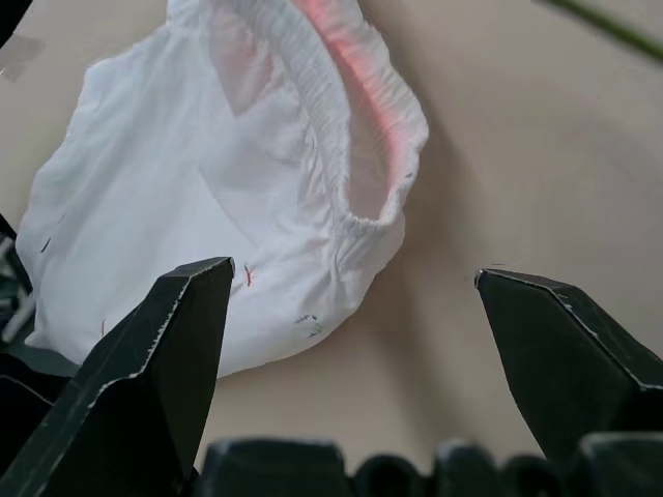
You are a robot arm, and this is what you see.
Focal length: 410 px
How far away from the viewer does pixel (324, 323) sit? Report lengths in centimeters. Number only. 14.1
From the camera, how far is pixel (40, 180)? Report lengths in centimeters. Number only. 30.7
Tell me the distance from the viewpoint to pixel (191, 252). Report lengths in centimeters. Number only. 20.6
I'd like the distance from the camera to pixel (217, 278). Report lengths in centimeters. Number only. 8.6
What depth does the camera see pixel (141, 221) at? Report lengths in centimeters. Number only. 23.8
